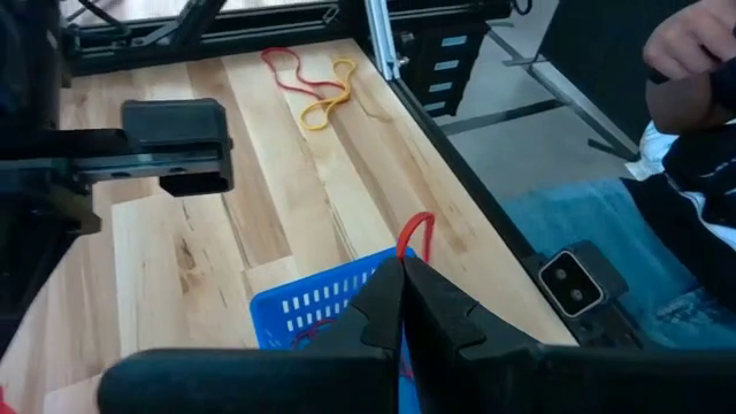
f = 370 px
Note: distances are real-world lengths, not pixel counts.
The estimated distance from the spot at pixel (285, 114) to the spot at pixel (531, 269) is 29.8 centimeters.
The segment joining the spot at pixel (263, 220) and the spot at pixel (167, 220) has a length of 8.1 centimeters.
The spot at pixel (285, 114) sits 41.5 centimeters from the camera.
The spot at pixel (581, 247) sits 28.0 centimeters from the camera.
